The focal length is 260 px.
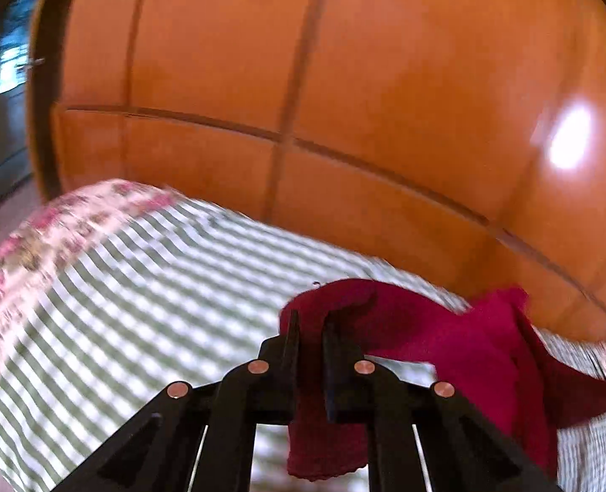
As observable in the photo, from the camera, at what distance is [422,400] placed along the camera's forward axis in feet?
0.207

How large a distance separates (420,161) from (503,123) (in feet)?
0.482

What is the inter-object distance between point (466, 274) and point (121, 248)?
1.872ft

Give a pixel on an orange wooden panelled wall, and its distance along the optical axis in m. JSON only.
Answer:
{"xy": [348, 98], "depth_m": 0.313}

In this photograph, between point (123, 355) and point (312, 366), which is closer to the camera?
point (312, 366)

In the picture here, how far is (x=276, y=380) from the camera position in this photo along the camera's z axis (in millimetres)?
73

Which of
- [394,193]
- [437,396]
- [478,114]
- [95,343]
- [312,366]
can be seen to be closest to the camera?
[437,396]

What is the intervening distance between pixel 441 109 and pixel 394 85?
0.070 metres

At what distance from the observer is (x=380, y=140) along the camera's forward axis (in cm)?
33.7

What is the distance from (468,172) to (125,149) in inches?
26.13

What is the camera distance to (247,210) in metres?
0.477

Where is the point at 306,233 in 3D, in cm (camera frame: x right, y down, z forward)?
(0.7, -2.3, 46.9)

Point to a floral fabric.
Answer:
(54, 233)

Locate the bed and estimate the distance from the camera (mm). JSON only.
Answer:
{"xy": [146, 309], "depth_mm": 249}

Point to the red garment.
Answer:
(454, 351)

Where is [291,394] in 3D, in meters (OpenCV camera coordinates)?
(-0.003, 0.044, 0.069)

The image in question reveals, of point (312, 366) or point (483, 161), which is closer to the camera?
point (312, 366)

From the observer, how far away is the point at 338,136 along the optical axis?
35.3 cm

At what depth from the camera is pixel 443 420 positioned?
51 mm

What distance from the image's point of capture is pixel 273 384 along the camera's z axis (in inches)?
2.84

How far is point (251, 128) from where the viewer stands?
38.0 cm
